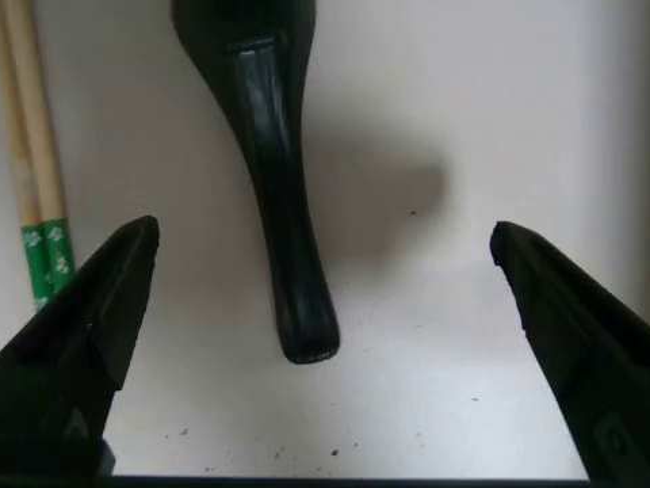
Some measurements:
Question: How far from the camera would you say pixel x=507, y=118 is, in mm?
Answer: 166 mm

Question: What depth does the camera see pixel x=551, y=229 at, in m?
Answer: 0.177 m

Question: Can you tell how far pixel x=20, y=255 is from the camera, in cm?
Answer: 15.1 cm

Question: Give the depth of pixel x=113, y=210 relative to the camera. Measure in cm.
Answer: 15.1 cm

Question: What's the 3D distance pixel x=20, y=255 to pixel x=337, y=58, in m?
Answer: 0.132 m

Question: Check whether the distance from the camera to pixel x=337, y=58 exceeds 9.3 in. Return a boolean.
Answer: false

